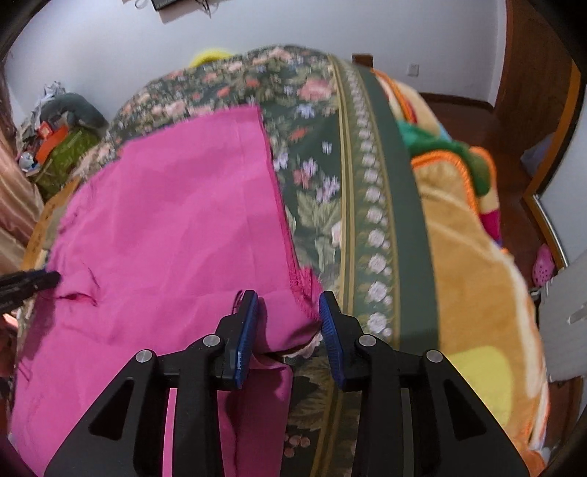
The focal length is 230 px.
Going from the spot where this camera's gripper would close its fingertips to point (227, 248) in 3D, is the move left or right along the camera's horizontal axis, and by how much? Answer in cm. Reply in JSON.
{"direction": "left", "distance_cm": 4.2}

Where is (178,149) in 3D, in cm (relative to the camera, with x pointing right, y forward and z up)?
(-10.9, 19.5, 9.4)

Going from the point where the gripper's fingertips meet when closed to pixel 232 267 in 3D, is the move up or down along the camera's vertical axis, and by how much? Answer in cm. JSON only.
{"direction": "up", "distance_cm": 2.1}

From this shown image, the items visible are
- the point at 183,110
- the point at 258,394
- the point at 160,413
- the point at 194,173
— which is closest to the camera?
the point at 160,413

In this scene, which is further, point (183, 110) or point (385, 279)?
point (183, 110)

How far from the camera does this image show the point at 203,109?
1.170ft

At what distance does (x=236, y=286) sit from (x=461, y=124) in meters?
1.728

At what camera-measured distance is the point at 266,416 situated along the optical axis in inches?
3.63

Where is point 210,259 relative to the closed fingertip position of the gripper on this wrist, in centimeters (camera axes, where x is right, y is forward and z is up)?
(-5.3, 1.9, 2.6)

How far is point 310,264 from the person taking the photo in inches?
5.65

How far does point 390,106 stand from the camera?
0.686ft

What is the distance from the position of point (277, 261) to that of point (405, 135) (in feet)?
0.580

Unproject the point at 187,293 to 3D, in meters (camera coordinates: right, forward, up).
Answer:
(-0.066, 0.138, -0.033)

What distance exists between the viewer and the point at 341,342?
7.9cm

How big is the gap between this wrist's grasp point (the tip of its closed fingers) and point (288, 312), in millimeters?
10

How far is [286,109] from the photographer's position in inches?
9.43

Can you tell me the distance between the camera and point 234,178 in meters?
0.179

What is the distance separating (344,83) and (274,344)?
0.311 metres

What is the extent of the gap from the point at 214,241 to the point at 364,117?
0.191 metres

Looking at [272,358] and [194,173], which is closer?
[272,358]

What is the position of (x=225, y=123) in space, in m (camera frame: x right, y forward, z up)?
(-0.063, 0.203, 0.123)

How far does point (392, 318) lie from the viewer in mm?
115

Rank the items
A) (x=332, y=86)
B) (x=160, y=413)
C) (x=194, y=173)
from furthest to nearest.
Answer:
(x=332, y=86) > (x=194, y=173) > (x=160, y=413)

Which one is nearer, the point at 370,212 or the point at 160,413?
the point at 160,413

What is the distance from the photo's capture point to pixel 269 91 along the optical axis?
0.249m

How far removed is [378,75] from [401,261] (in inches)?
11.22

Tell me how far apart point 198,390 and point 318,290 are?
89mm
